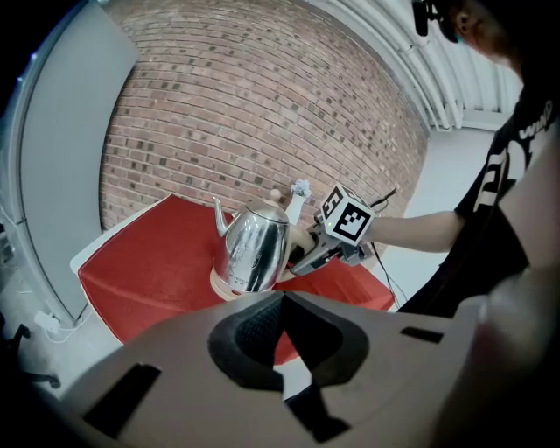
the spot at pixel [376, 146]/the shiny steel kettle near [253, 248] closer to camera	shiny steel kettle near [253, 248]
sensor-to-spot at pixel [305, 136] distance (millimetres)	691
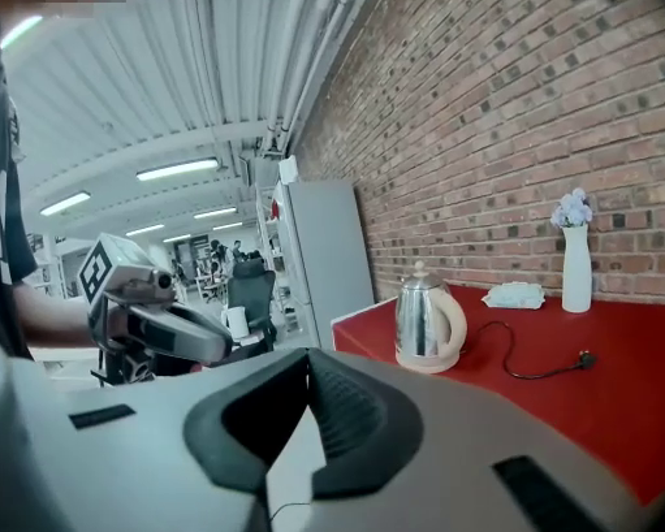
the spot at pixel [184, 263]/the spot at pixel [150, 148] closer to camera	spot at pixel [150, 148]
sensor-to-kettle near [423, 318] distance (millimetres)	407
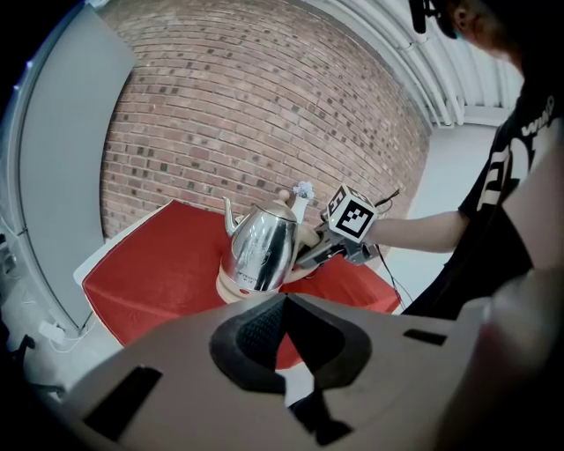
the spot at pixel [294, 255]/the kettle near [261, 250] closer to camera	kettle near [261, 250]
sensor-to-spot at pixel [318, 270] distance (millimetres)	528
